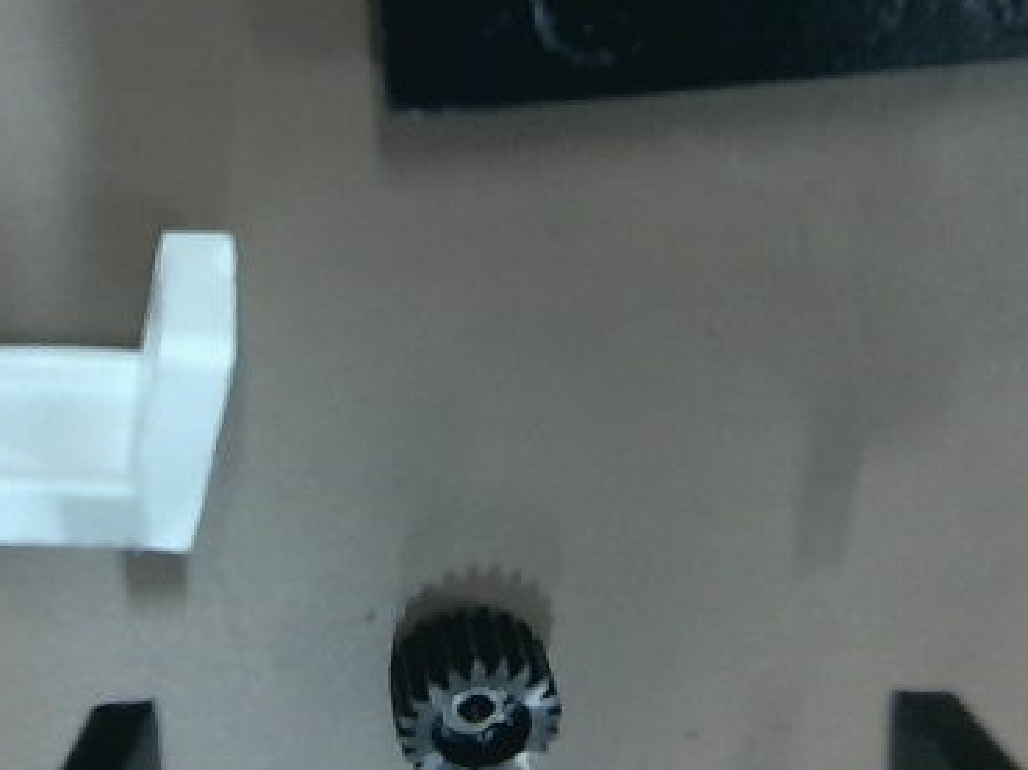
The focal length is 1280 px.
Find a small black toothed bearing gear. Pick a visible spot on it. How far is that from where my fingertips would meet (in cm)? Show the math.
Where the fingertips would meet: at (517, 734), depth ≈ 16.0 cm
Small black toothed bearing gear: at (475, 696), depth ≈ 17.0 cm
Forward = object depth - fingertip depth = 17.0 - 16.0 = 1.0 cm
Right of the fingertips ≈ -0.5 cm
Down from the fingertips ≈ -0.1 cm
Distance = √(forward² + right² + down²) = √(1.0² + (-0.5)² + (-0.1)²) = 1.1 cm
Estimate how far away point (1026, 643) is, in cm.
18.7
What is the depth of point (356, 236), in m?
0.147
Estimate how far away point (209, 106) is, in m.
0.138
